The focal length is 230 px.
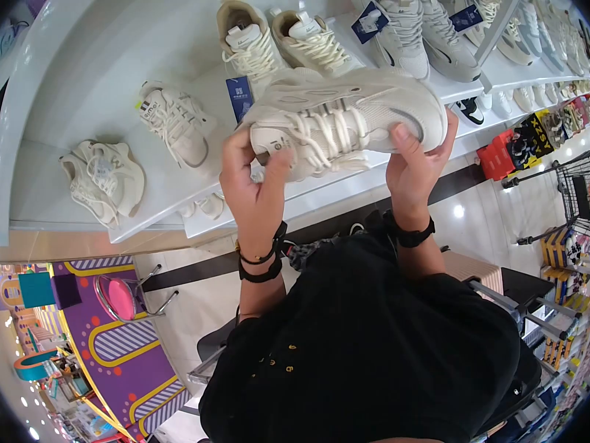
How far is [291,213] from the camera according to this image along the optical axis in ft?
4.581

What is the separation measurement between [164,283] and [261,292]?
1770mm

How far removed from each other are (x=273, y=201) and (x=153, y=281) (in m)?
2.011

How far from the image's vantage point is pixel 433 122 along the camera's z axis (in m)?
0.167

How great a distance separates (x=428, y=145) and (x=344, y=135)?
0.291ft

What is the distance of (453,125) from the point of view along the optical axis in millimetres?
190

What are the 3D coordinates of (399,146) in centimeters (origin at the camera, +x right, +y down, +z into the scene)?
(10.1, -7.1, 19.2)

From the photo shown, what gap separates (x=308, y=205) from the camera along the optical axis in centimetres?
136.6

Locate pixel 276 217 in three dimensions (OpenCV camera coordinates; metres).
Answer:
(-0.021, -0.004, 0.253)

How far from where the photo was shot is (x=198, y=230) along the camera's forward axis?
0.873m

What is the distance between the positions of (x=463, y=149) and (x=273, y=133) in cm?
148.7

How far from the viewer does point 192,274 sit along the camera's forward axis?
68.54 inches

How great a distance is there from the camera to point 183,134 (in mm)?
332

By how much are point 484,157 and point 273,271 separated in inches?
59.16

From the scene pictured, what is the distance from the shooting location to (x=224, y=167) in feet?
0.692

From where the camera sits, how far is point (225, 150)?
0.665 feet

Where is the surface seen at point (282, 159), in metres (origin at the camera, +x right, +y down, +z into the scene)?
(-0.011, -0.059, 0.208)

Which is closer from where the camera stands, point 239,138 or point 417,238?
point 239,138

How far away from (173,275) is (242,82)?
1.786 m
